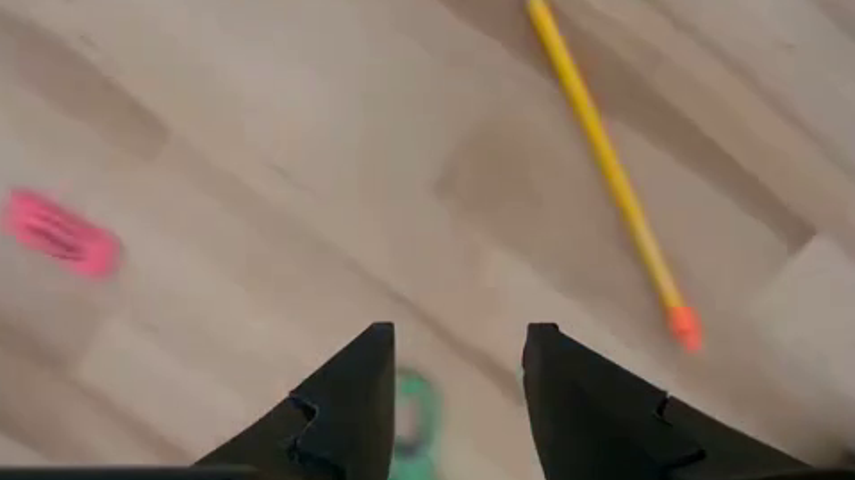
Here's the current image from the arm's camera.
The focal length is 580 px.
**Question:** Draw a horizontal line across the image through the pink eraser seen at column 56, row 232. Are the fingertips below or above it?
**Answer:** below

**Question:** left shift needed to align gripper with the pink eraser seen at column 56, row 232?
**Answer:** yes

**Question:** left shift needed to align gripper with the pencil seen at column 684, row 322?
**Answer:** no

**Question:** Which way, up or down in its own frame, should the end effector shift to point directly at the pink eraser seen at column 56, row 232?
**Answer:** down

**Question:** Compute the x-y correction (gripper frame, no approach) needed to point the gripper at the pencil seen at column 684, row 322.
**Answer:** right by 116 mm, down by 71 mm

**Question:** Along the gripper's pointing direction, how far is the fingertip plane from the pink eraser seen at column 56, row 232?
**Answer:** about 149 mm

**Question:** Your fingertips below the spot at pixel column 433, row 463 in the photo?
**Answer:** no

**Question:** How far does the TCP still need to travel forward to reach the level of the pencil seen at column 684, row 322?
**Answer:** about 142 mm

